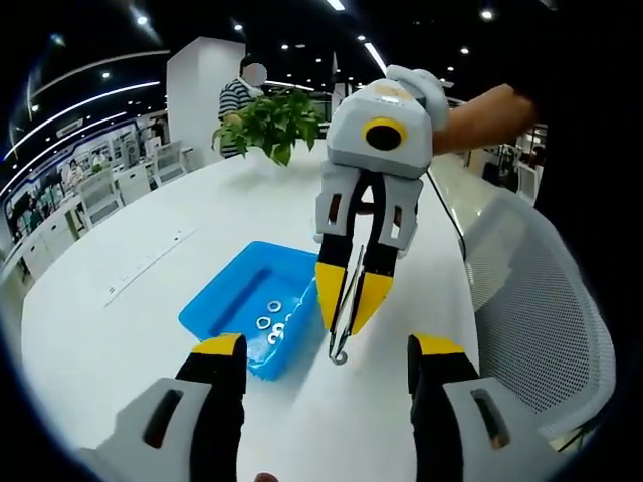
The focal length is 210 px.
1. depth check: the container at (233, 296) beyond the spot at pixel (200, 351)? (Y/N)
Y
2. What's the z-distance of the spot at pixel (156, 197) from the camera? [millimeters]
662 mm
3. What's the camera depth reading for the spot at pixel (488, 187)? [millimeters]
3517 mm
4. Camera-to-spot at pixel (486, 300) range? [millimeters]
277 mm
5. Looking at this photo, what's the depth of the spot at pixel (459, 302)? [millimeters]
267 mm
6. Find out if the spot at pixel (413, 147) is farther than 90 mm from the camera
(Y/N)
Y
